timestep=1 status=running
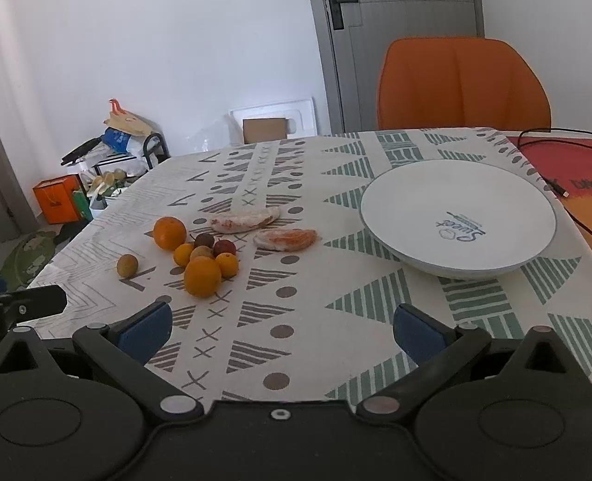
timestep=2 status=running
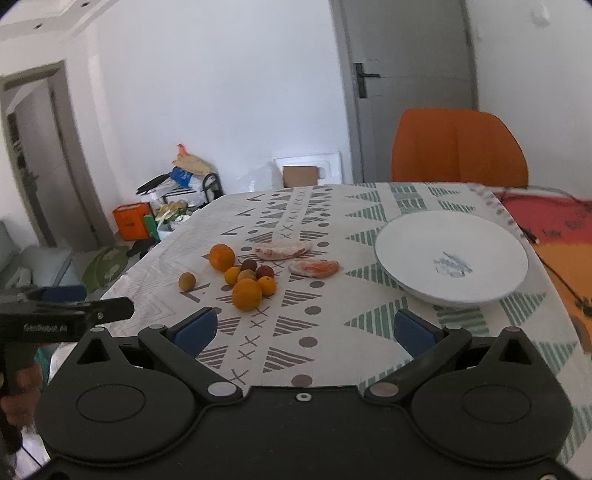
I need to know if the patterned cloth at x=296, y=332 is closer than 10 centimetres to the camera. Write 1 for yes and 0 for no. 0
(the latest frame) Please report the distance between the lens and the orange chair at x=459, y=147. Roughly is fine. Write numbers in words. Seventy-five centimetres.
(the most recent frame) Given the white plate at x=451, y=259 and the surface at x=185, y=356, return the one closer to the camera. The surface at x=185, y=356.
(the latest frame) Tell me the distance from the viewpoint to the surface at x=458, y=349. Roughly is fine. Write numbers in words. Seven centimetres.
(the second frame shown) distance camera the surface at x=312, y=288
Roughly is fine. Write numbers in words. Thirty-four centimetres.
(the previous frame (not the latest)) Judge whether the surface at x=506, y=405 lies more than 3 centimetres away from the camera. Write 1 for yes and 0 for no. 1
